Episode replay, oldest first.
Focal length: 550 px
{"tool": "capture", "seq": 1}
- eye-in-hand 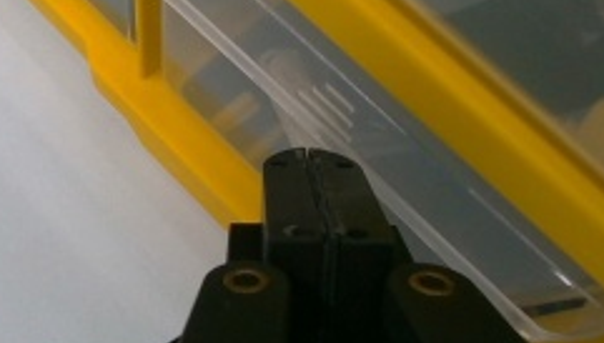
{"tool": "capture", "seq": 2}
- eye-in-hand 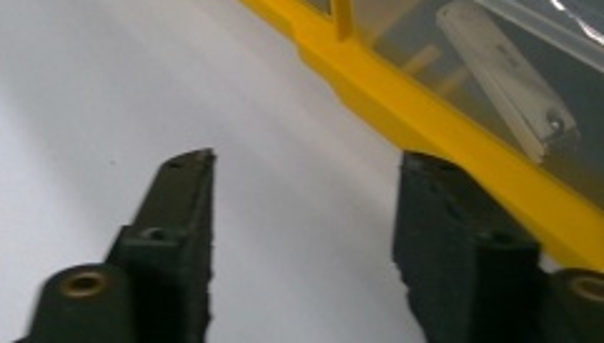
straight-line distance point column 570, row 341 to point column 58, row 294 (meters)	0.060
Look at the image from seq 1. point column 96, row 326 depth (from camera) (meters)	0.166
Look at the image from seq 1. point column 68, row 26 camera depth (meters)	0.178
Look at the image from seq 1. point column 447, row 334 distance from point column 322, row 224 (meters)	0.026
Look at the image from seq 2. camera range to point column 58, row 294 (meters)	0.064
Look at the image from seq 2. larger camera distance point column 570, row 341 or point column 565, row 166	point column 565, row 166
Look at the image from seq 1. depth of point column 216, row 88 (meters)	0.158
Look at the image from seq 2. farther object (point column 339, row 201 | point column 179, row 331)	point column 339, row 201
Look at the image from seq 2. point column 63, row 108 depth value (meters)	0.251
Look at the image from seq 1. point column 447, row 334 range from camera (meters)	0.065
